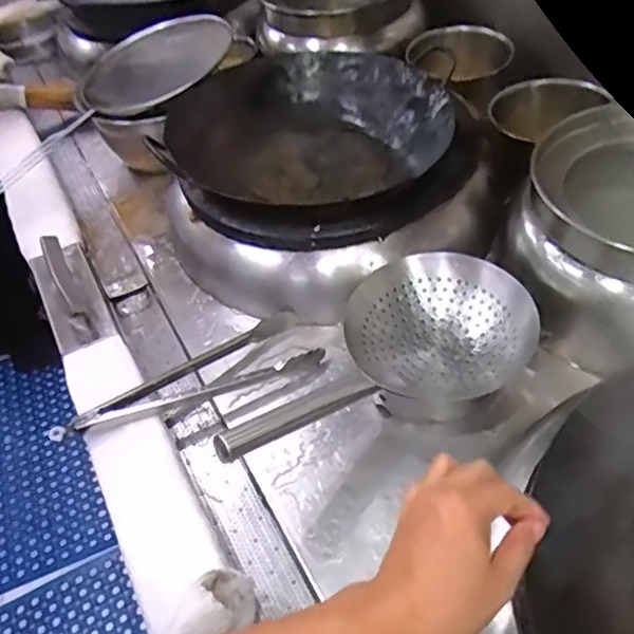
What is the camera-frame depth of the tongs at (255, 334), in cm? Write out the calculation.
Edges: (48, 434), (323, 351)
Physical size parallel to the image plane: about 37.8 cm
Apparent size = sqrt((323 - 48)^2 + (434 - 351)^2) = 287 px
Focal length: about 620 px
Depth = focal length * physical size / apparent size = 620 * 37.8 / 287 = 81.7 cm
